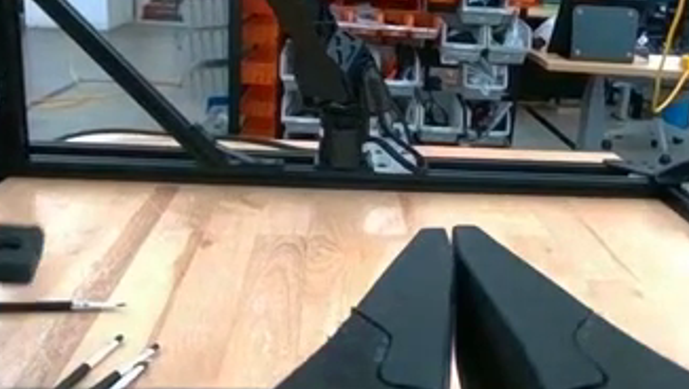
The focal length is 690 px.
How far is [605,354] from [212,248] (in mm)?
552

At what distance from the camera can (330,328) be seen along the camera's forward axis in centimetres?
48.8

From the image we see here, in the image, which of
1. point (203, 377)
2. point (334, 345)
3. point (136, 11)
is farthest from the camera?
point (136, 11)

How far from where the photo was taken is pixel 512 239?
639 millimetres

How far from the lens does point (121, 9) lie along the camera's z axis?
15.696 feet

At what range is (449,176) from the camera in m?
0.757

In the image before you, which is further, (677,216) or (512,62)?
(512,62)

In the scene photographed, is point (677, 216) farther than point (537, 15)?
No

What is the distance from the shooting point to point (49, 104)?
142.29 inches

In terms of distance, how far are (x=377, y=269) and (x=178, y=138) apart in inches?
11.33

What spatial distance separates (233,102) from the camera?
8.943ft

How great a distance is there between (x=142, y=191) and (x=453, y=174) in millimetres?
333

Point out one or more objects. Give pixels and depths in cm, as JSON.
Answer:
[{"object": "table", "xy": [354, 252], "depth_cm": 60.2}]

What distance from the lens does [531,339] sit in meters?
0.069

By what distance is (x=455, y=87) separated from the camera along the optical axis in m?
2.253

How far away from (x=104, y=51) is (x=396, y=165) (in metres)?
0.331

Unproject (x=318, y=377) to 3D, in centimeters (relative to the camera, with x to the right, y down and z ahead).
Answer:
(-0.2, 1.6, 6.3)

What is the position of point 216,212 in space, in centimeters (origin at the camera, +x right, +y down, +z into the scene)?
(-12.3, 1.6, 67.5)
